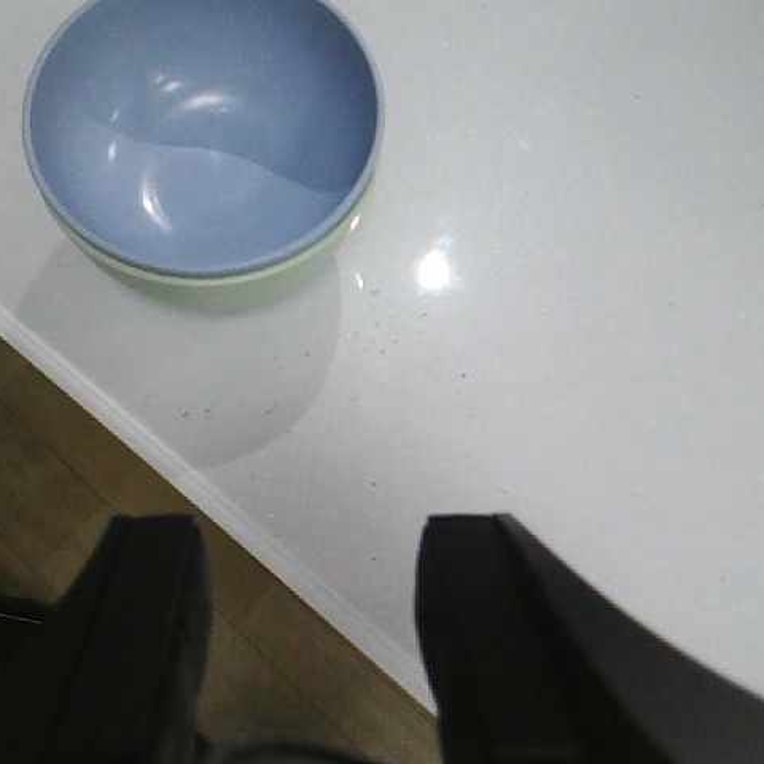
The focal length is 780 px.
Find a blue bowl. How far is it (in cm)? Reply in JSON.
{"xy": [201, 134], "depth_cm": 36.4}
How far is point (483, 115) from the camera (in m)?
0.40
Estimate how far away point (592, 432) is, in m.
0.32
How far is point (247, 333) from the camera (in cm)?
34.1
